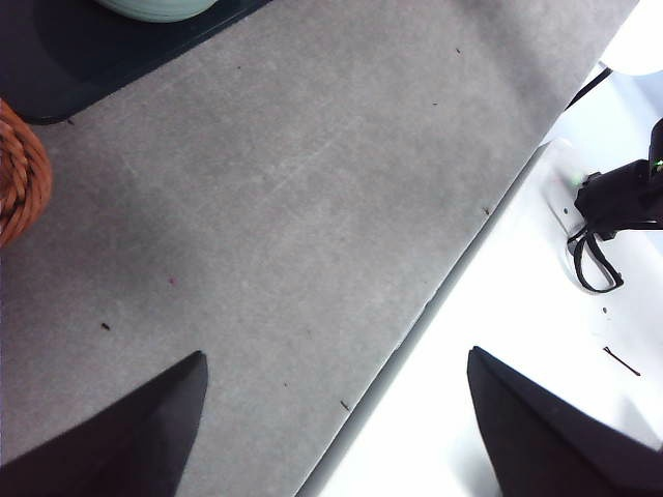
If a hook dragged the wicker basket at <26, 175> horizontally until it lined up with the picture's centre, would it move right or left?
right

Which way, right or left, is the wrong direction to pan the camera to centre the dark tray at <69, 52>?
right

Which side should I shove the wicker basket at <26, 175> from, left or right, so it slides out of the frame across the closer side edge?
right

